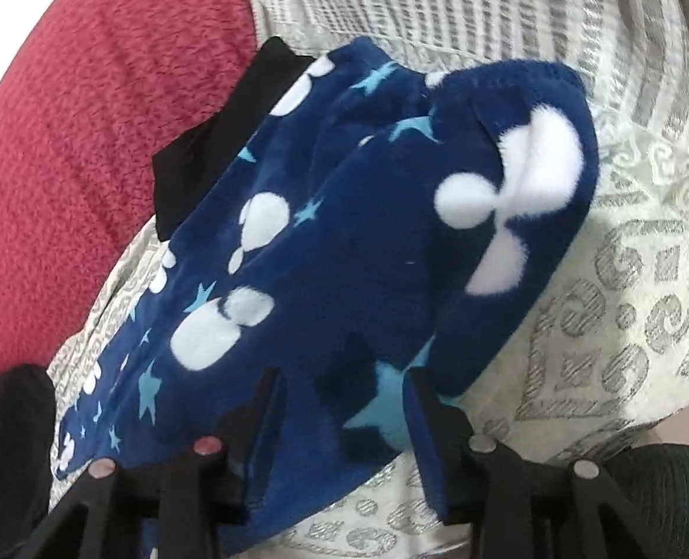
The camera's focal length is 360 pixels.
How far is the pants at (389, 210) from the spot at pixel (554, 398)? Answer: Around 12.9 cm
camera to the spot at pixel (341, 350) longer than camera to the spot at pixel (554, 398)? Answer: Yes
Find the distance between the pants at (389, 210) and the camera. Answer: Around 19.7 cm
Is the spot at pixel (442, 508) nearer to the point the photo was taken from than the spot at pixel (271, 324)? Answer: Yes
So how much further back is the spot at pixel (77, 337) than the spot at pixel (557, 51), then? Answer: Around 50.6 cm
How far from the spot at pixel (77, 337) is the spot at pixel (341, 350)? Answer: Around 80.4 cm
Depth to the spot at pixel (375, 543), please. Answer: Around 15.0 cm
